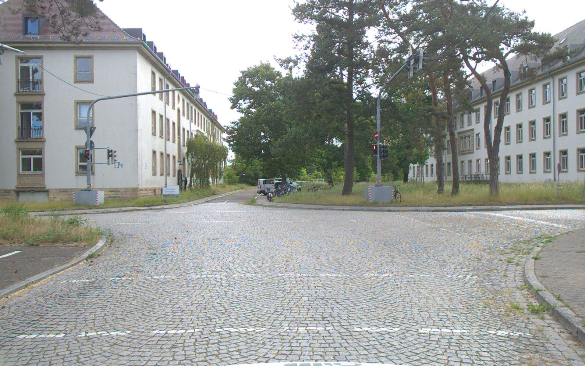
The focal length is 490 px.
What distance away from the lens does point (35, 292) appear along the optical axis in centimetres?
759

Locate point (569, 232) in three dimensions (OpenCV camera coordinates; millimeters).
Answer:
(7646, 1413, 13801)

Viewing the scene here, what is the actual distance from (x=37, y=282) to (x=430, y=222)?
13.5 m

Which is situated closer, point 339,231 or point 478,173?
point 339,231

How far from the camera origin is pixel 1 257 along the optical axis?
1022cm

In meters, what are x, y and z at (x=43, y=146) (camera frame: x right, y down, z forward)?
(-20.22, -2.51, 39.12)

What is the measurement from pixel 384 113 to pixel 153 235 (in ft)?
66.1

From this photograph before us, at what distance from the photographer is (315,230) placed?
50.9ft

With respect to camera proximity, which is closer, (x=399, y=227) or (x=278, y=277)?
(x=278, y=277)

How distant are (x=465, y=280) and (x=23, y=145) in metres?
39.9

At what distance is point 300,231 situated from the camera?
50.5 feet

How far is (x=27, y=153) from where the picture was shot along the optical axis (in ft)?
134

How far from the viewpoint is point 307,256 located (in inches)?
402

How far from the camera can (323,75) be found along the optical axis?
3338 cm

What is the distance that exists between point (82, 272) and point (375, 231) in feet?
28.9

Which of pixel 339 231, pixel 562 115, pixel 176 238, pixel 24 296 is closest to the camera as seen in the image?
pixel 24 296

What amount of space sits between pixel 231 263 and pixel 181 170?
49.8 m

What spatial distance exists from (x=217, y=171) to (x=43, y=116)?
23.9 meters

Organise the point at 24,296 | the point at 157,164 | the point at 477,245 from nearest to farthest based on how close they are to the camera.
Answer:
the point at 24,296
the point at 477,245
the point at 157,164

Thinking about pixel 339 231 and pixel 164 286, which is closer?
pixel 164 286

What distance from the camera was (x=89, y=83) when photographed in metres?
39.3

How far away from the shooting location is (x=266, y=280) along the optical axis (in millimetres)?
7531

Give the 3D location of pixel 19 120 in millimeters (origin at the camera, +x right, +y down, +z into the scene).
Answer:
(-22081, -4524, 39038)
